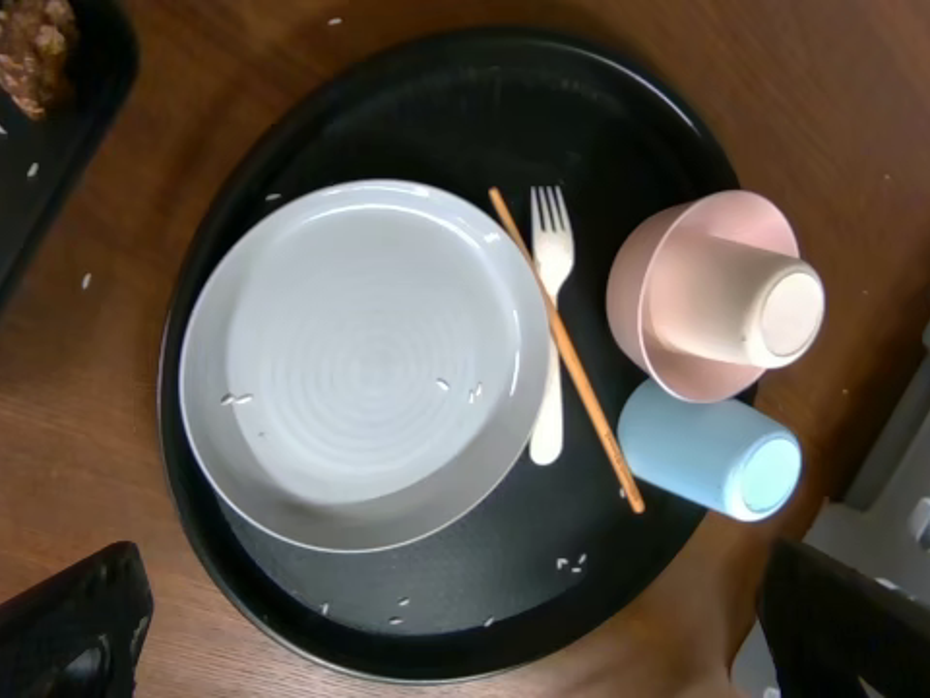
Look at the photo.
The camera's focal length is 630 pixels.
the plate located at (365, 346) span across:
18.5 cm
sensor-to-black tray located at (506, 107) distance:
32.3 cm
